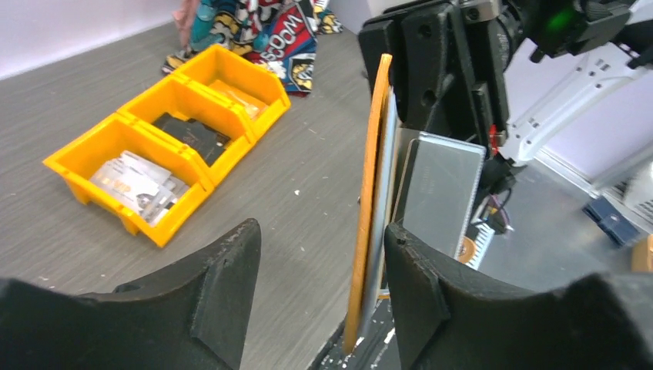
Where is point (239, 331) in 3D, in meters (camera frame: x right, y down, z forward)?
(-0.030, 0.049, 0.113)

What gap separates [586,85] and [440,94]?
16.06 inches

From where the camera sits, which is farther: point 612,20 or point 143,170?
point 143,170

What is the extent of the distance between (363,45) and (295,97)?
0.545 meters

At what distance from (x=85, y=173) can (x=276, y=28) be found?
0.507m

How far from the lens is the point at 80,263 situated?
44.4cm

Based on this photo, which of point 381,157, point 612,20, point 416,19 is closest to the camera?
point 381,157

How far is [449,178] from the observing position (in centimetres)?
18.4

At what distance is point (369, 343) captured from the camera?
473 mm

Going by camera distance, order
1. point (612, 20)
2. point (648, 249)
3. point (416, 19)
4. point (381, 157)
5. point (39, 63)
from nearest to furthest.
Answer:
point (381, 157)
point (416, 19)
point (612, 20)
point (39, 63)
point (648, 249)

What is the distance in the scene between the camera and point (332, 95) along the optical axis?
752 mm

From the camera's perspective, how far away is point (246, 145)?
1.887 ft

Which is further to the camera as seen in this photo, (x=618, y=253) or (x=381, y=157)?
(x=618, y=253)

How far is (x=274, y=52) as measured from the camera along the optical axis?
30.10 inches

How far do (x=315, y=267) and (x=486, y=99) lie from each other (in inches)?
15.31

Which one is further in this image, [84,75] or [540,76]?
[540,76]

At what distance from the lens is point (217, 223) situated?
521 millimetres

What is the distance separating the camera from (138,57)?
673 mm

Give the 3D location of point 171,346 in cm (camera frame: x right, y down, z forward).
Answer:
(-3.0, 3.1, 6.4)

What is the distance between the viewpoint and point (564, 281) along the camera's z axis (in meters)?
0.615

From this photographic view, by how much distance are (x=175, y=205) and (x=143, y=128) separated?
0.128 m

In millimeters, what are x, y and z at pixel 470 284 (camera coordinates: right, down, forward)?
(33, 22, 75)
